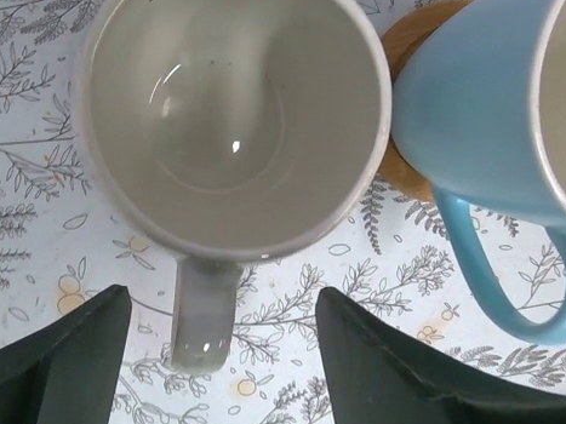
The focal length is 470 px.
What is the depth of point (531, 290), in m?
0.241
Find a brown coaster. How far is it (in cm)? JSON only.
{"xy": [402, 36], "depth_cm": 20.3}
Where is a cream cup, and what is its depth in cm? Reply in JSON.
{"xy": [233, 97], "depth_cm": 17.8}
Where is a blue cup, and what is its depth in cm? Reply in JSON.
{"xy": [485, 108], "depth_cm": 12.7}
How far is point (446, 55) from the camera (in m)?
0.153
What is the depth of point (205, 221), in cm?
14.3
